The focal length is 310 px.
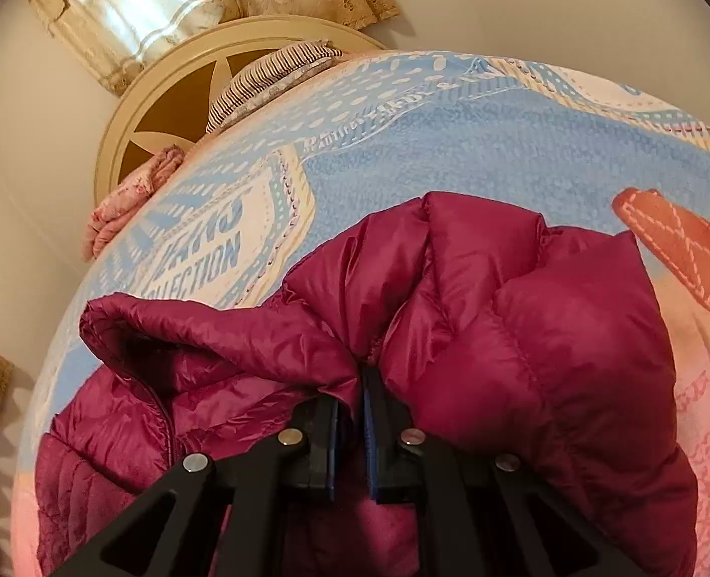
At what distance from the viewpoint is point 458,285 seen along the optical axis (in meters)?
0.105

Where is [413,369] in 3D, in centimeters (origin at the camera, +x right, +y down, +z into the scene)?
(2.0, 2.8, 10.2)

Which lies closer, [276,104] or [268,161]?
[268,161]

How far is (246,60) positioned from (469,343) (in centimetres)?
150.8

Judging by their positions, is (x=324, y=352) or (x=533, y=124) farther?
(x=533, y=124)

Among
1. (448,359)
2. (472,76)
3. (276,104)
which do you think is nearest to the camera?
(448,359)

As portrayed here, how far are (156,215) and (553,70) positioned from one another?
0.744 metres

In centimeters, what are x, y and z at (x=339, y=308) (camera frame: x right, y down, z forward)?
(-0.6, 0.8, 12.3)

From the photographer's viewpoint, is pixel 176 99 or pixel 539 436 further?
pixel 176 99

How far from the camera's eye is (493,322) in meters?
0.090

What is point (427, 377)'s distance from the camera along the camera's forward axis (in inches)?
3.74

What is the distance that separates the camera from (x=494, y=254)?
103mm

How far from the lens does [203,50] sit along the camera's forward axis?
955 mm

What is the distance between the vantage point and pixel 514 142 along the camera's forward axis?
0.165 m

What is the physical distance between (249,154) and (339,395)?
0.458m

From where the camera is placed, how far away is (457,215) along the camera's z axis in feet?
0.382

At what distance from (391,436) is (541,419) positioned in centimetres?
4.2

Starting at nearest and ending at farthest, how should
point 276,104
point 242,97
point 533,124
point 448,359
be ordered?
1. point 448,359
2. point 533,124
3. point 276,104
4. point 242,97

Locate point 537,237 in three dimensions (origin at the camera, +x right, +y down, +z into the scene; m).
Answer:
(0.072, -0.021, 0.106)

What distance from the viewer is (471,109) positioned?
0.216 metres

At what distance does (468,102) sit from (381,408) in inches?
10.46

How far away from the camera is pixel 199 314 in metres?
0.131
